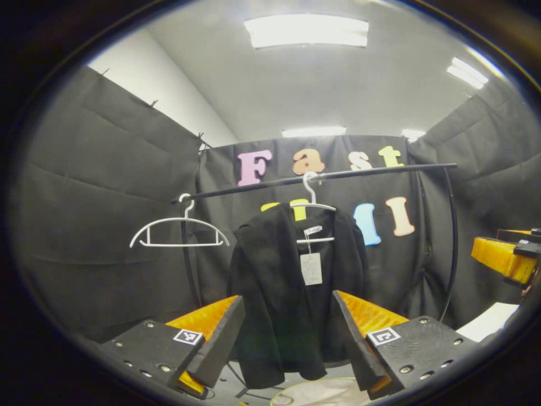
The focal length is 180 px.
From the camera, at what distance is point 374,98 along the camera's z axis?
1.72m

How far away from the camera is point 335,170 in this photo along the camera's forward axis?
1.27 metres

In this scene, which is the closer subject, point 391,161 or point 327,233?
point 327,233

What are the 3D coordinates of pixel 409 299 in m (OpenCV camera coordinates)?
(0.918, 0.745, 0.766)

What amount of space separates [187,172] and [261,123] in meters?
1.91

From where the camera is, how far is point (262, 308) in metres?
0.33

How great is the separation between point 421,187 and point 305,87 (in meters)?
1.98

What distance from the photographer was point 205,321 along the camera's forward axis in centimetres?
10.4

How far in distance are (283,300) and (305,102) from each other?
2.65m

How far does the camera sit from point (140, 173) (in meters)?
0.86

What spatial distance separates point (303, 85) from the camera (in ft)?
6.07

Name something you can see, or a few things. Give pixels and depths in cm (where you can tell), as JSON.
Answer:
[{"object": "empty white hanger", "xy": [177, 231]}, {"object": "black jacket", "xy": [288, 293], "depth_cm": 34.3}, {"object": "white sheet", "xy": [487, 321]}, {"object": "black rail", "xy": [321, 176], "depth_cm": 48.8}]

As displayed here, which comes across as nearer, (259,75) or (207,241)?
(207,241)

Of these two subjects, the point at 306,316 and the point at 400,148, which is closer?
the point at 306,316

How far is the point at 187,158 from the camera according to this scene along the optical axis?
4.470 ft

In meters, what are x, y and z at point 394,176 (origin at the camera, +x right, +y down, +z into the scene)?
(0.876, -0.224, 1.048)

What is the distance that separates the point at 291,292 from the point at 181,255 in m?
0.98

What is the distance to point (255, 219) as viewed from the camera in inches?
15.62
